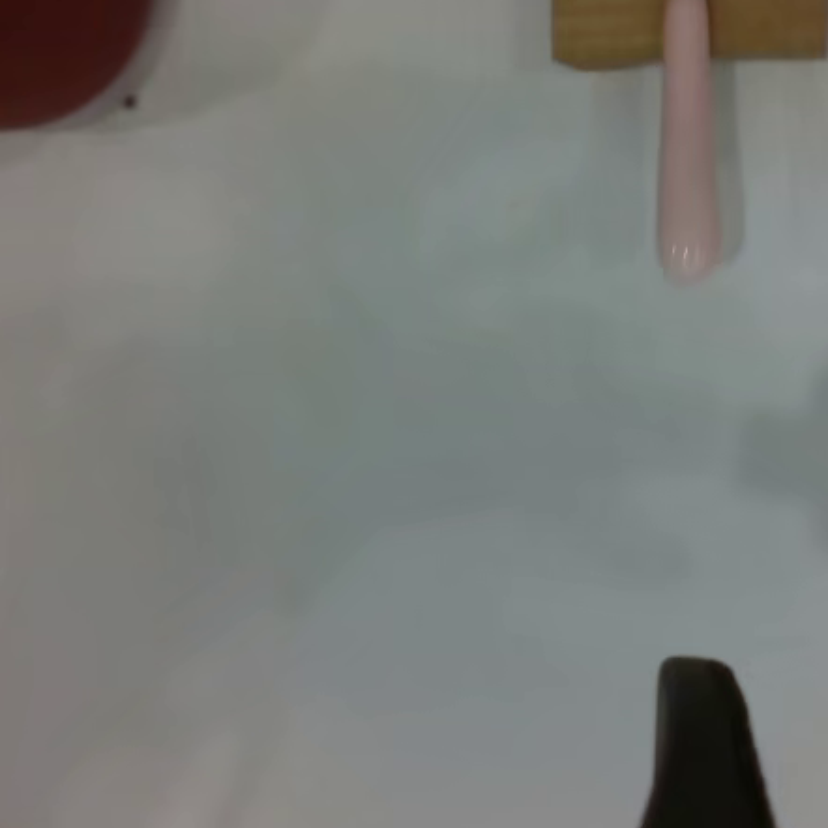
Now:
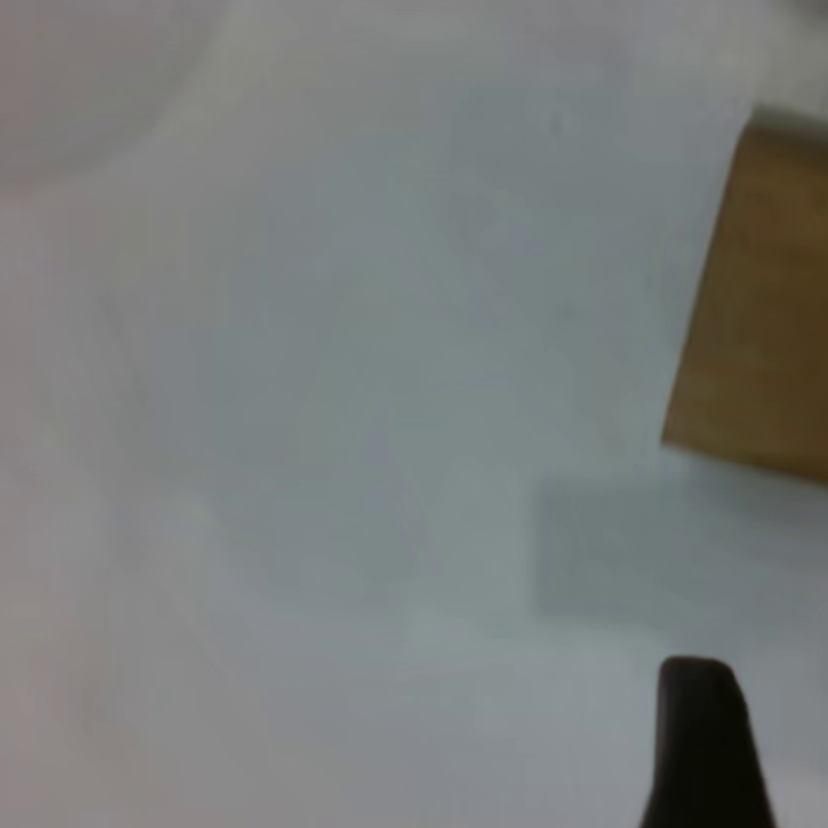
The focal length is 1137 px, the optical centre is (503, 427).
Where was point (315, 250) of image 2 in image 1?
[397, 92]
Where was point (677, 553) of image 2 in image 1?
[617, 209]
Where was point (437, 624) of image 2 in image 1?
[497, 296]
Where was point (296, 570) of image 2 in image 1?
[414, 286]
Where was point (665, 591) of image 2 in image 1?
[616, 234]
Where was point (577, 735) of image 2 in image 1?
[588, 342]
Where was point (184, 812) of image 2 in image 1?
[373, 471]
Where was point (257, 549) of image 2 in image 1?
[391, 279]
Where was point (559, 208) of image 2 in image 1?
[515, 32]
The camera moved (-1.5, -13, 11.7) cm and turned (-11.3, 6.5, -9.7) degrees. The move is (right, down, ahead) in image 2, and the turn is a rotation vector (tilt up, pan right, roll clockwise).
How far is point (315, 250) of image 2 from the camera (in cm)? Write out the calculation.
Match in image 1: (397, 92)
Lens distortion: small
Corrected for the turn = (397, 92) rotated by (11.3, -6.5, 9.7) degrees = (335, -204)
Parallax in y = -204 - 250 = -454 px
Pixels from centre = -204 - 427 = -631 px
Depth = (focal length · move down - pixels from centre · move ahead) / parallax = (1137 · (-13) - (-631) · 11.7) / (-454) = (-14781 - (-7382.7)) / (-454) = -7398.3 / (-454) = 16.3 cm
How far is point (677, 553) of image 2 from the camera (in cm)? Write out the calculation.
Match in image 1: (617, 209)
Lens distortion: small
Corrected for the turn = (617, 209) rotated by (11.3, -6.5, 9.7) degrees = (547, -20)
Parallax in y = -20 - 553 = -573 px
Pixels from centre = -20 - 427 = -447 px
Depth = (focal length · move down - pixels from centre · move ahead) / parallax = (1137 · (-13) - (-447) · 11.7) / (-573) = (-14781 - (-5229.9)) / (-573) = -9551.1 / (-573) = 16.7 cm
